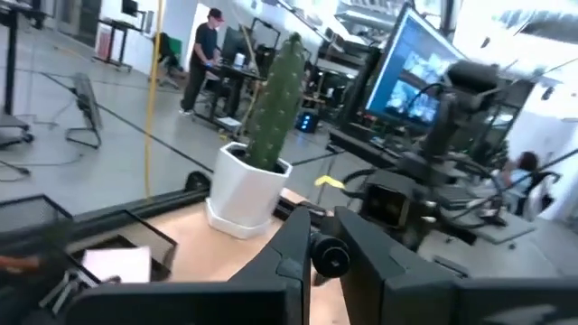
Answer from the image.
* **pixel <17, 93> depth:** 3.038 meters
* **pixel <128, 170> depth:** 2.410 meters
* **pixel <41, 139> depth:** 2.373 meters
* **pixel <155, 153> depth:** 2.914 meters
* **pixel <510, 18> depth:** 3.638 meters
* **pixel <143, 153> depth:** 2.813 meters
